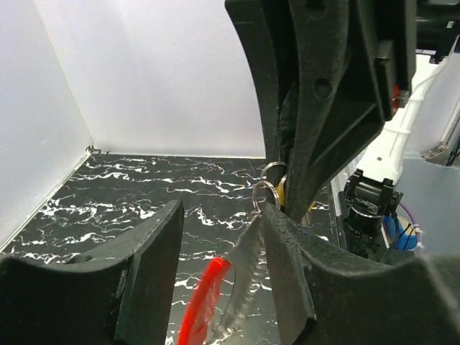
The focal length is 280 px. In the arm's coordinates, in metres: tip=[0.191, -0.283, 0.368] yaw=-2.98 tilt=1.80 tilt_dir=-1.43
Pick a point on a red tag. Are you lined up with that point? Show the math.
Red tag: at (198, 314)
Spot straight below the gripper: below the image
Offset right in the image: about -0.018 m
Offset up in the image: about -0.025 m, ignoring height (the point only appears above the landing spot because of the viewpoint)
Image right, in the arm's axes = (cos(yaw), sin(yaw)) = (cos(-2.98), sin(-2.98)) = (-0.987, -0.161)
Image up, in the arm's axes = (-sin(yaw), cos(yaw)) = (0.161, -0.987)
Move = offset right * image right + offset up * image up = -0.018 * (-0.987, -0.161) + (-0.025) * (0.161, -0.987) = (0.014, 0.028) m
Goal = tip + move = (0.191, -0.283) + (0.014, 0.028) = (0.205, -0.255) m
Length of the move = sqrt(0.014^2 + 0.028^2) = 0.031 m
Lined up (within 0.02 m)? 0.031 >= 0.02, so no
